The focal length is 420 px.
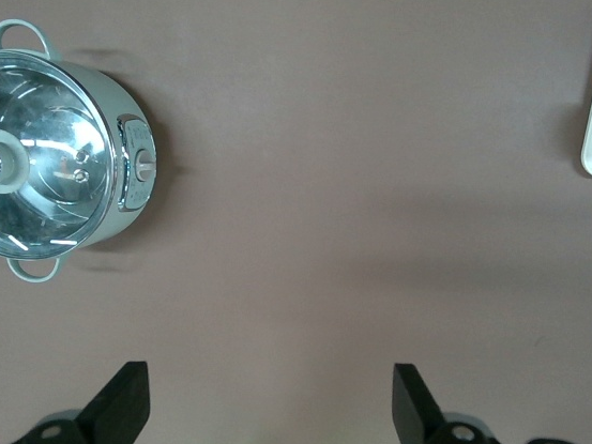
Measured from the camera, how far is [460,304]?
61.6cm

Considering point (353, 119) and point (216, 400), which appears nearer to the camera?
point (353, 119)

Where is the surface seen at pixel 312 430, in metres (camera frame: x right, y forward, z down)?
(0.026, 0.672, 0.343)

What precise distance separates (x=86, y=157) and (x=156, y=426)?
1.508 feet

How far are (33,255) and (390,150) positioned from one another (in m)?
0.48

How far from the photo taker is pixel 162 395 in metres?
0.68

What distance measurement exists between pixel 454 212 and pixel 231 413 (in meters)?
0.48

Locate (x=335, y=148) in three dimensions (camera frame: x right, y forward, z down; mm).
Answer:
(56, 586, -104)

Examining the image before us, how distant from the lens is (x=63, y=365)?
26.79 inches

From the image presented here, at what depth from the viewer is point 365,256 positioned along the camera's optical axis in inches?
24.09

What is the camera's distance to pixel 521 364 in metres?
0.63

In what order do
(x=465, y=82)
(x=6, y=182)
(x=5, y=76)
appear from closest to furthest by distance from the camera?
1. (x=6, y=182)
2. (x=5, y=76)
3. (x=465, y=82)

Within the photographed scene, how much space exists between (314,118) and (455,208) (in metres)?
0.24

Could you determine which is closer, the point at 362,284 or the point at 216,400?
the point at 362,284

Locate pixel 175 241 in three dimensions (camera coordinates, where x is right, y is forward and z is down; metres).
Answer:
(-0.183, 0.628, 0.029)

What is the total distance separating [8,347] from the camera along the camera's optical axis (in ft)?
2.23

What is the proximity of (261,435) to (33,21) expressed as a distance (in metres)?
0.71

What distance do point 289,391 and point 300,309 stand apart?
0.463 ft

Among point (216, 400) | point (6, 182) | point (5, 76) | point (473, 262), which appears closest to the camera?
point (6, 182)

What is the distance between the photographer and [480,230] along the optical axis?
0.59 meters

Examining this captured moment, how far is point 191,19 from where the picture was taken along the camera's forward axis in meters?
0.57

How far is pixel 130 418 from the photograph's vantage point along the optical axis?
13.7 centimetres
